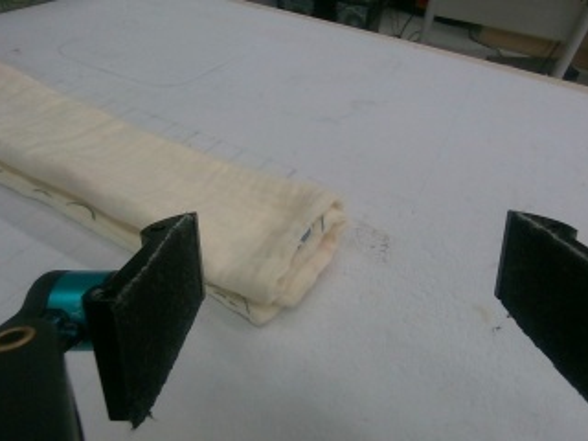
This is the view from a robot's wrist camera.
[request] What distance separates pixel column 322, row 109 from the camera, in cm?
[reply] Its depth is about 30.9 centimeters.
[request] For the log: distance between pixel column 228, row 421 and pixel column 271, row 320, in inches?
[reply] Roughly 1.7 inches in a straight line.
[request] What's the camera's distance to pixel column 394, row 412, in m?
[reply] Maybe 0.147 meters.
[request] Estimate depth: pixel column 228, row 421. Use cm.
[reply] Depth: 14.3 centimeters.
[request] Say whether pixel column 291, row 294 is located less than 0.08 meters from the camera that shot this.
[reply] no
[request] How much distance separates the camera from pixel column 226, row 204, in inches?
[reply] Somewhere near 8.0 inches.
